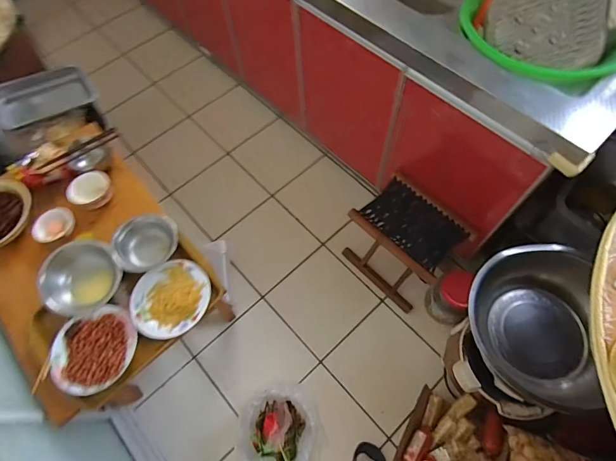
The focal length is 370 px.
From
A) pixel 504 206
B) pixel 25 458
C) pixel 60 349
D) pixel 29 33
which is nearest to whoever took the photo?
pixel 25 458

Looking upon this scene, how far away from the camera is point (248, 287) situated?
138.2 cm

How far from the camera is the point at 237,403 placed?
4.080ft

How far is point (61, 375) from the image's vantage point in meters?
0.87

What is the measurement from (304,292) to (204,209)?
543mm

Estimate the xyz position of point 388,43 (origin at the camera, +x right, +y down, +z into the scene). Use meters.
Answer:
(0.189, -0.442, 0.873)

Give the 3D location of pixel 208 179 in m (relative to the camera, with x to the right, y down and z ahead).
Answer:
(-0.440, -0.225, 1.631)

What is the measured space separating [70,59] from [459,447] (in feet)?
8.27

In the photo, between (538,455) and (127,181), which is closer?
(538,455)

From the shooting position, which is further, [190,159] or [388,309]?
[190,159]

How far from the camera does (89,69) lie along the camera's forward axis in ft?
6.49

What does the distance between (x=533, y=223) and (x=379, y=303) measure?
55.7 cm

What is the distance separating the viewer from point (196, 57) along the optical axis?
2038 millimetres

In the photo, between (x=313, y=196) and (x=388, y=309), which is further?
(x=313, y=196)

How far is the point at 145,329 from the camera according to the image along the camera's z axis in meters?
0.90

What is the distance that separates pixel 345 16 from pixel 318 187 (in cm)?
75.2

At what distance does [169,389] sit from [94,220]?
0.61 metres

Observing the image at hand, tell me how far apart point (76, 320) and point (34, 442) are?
0.26 metres

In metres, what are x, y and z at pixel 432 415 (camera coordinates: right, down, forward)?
(0.356, 0.530, 1.059)

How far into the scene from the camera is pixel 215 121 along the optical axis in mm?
1820

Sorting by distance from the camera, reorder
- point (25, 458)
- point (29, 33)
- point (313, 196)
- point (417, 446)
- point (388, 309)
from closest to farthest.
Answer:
point (25, 458), point (417, 446), point (388, 309), point (313, 196), point (29, 33)

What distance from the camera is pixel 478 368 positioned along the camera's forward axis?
1028 mm

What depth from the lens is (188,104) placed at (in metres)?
1.88
